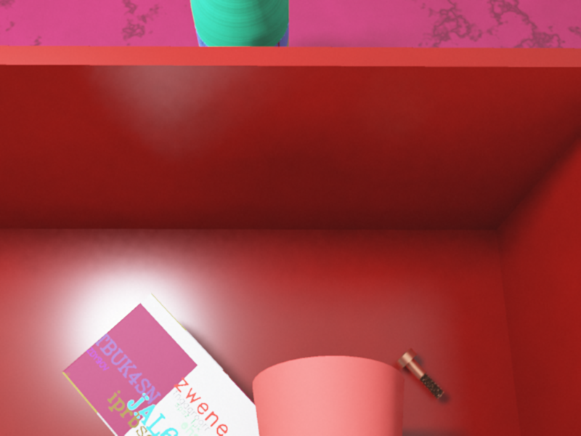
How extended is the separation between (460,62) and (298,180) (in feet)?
0.475

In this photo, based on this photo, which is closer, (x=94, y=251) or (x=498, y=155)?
(x=498, y=155)

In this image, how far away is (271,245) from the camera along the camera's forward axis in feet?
1.613

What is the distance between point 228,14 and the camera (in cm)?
39.1

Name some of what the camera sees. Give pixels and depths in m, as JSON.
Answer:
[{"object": "bolt", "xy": [418, 372], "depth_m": 0.448}]

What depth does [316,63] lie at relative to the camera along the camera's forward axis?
29.4cm

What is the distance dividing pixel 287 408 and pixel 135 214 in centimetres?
19.6

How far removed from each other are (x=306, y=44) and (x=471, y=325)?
27.1cm

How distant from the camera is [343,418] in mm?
332

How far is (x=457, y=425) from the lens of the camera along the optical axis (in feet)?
1.463

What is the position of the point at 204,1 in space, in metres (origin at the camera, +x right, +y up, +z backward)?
(-0.052, 0.131, -0.395)

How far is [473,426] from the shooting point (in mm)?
446

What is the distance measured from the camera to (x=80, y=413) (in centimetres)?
44.7

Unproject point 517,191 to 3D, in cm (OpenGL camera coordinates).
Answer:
(14.9, 1.7, -42.8)

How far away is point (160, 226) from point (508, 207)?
25.4 cm

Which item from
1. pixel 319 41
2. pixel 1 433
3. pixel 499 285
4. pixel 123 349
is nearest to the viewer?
pixel 123 349

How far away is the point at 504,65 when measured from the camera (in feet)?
0.966

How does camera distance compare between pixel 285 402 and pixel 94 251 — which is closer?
pixel 285 402
